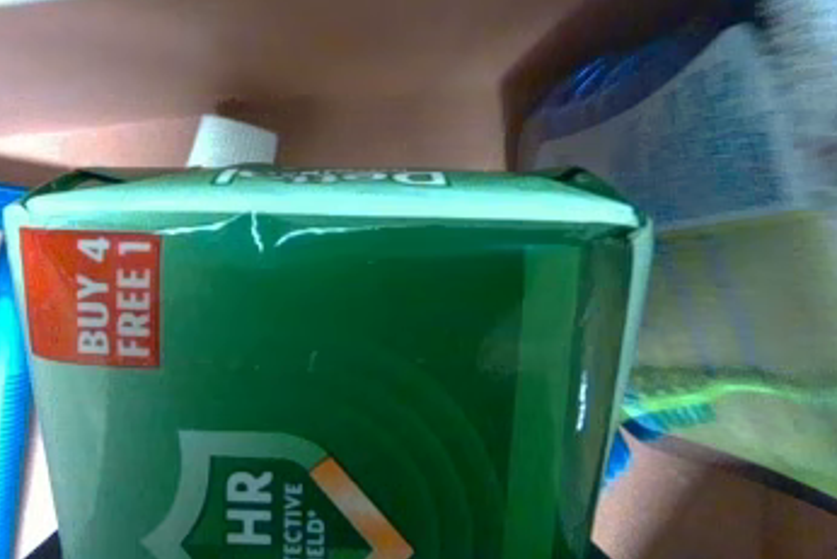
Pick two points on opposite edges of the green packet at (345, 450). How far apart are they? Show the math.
Physical span ≈ 4.8 cm
Endpoints: (47, 450), (605, 450)
Span in pixels = 605 - 47 = 558 px
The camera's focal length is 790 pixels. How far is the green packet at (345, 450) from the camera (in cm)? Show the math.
Distance = focal length × physical span / span in pixels = 790 × 4.8 / 558 = 6.8 cm
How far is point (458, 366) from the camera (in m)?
0.063
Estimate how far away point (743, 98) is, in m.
0.083
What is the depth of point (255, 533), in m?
0.066
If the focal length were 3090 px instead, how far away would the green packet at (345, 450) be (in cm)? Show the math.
Distance = focal length × physical span / span in pixels = 3090 × 4.8 / 558 = 26.6 cm
